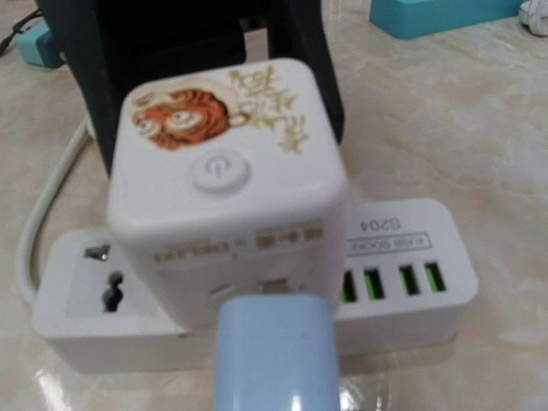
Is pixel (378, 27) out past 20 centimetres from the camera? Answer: Yes.
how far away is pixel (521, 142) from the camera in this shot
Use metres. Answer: Pixel (521, 142) lies at roughly 0.232 metres from the camera.
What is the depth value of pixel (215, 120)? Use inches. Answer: In this image, the depth of pixel (215, 120) is roughly 4.2 inches.
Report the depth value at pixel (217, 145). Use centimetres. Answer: The camera is separated from pixel (217, 145) by 10.2 centimetres.
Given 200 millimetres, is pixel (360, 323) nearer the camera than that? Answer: Yes.
